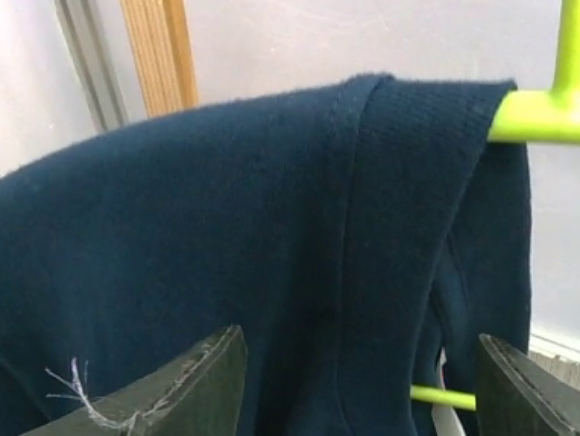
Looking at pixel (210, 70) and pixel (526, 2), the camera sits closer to pixel (526, 2).
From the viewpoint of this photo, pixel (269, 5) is 0.584m away.
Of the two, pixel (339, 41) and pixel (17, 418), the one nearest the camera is pixel (17, 418).
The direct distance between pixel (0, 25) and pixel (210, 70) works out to 0.203m.
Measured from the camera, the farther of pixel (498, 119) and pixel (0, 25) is pixel (0, 25).
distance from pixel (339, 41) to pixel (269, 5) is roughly 0.075m
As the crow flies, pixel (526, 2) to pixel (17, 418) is 0.445m.
